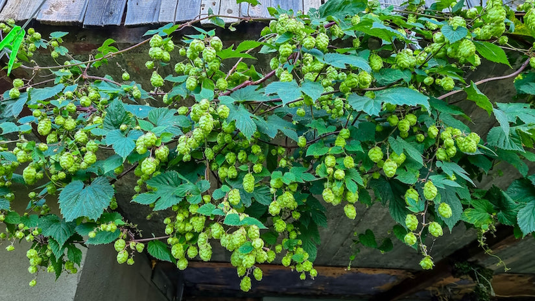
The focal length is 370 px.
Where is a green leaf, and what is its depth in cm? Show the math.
Pixel: (85, 198)
Endpoints: (59, 207), (113, 189)
Size in pixels = √((113 − 59)² + (207 − 189)²) = 57 px
Actual size ≈ 10.4 cm
Distance from the camera = focal length × actual size / size in pixels = 370 × 10.4 / 57 = 67.5 cm
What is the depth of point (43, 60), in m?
1.006
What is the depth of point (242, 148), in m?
0.719
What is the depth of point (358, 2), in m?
0.715
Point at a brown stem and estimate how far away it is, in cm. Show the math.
Pixel: (489, 80)
Endpoints: (437, 98), (528, 63)
Size in pixels = √((528 − 437)² + (98 − 63)²) = 97 px
Actual size ≈ 19.4 cm
Distance from the camera = focal length × actual size / size in pixels = 370 × 19.4 / 97 = 74.0 cm
